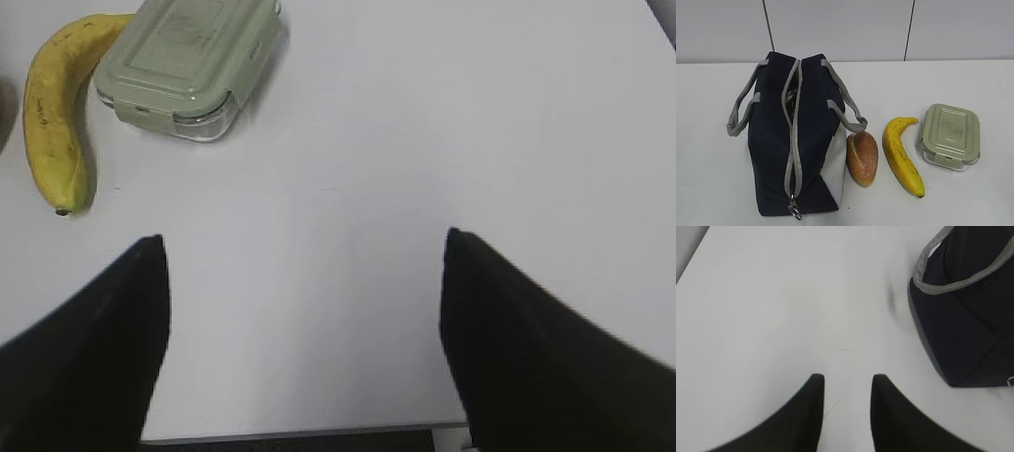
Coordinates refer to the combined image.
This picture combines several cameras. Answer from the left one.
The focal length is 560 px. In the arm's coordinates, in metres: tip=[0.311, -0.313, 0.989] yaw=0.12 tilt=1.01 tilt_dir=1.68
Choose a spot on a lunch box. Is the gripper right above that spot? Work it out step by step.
Lunch box: at (190, 52)
Where the gripper would land: (293, 432)
Error right in the picture ≈ -0.071 m
Error up in the picture ≈ 0.235 m
Picture right, in the arm's axes = (cos(yaw), sin(yaw)) = (cos(0.12), sin(0.12)) = (0.993, 0.120)
Picture up, in the arm's axes = (-sin(yaw), cos(yaw)) = (-0.120, 0.993)
Move = error right × picture right + error up × picture up = -0.071 × (0.993, 0.120) + 0.235 × (-0.120, 0.993) = (-0.099, 0.225) m
New position = tip + move = (0.311, -0.313) + (-0.099, 0.225) = (0.212, -0.088) m
Length of the move = √((-0.099)² + 0.225²) = 0.246 m
Lined up (within 0.02 m)? 0.246 ≥ 0.02, so no
